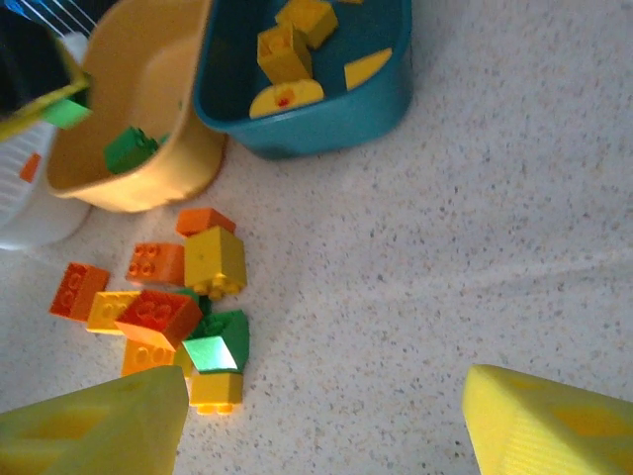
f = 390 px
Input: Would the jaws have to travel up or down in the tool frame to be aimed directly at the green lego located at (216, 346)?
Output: Down
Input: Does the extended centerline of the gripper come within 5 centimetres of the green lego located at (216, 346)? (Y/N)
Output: N
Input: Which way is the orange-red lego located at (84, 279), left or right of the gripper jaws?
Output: Left
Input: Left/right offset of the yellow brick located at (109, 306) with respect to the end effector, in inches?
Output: Left 6.7 inches
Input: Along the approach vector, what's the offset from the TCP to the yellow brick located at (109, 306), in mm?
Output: 185 millimetres
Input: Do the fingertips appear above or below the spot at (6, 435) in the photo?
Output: Above
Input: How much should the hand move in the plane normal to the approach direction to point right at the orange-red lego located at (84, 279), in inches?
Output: Left 8.2 inches, then down 4.2 inches
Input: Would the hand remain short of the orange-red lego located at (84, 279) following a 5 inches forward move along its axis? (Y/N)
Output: Y
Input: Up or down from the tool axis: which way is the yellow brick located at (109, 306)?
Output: Down
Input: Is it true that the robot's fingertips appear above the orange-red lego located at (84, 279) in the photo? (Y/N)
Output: N
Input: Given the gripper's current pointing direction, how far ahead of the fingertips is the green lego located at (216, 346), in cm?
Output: 12.4 centimetres
